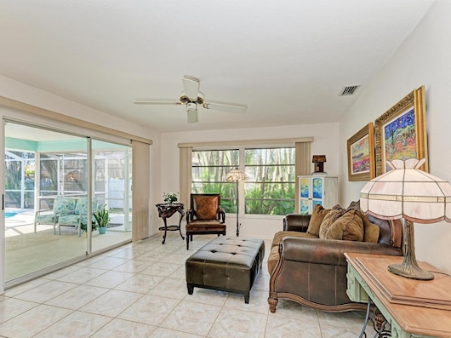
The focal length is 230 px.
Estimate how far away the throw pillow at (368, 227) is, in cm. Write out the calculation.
Endpoints: (361, 212), (367, 242)
Actual size ≈ 28.3 cm
Size in pixels = √((367 - 361)² + (242 - 212)²) = 31 px
Distance = focal length · actual size / size in pixels = 230 · 28.3 / 31 = 210.0 cm
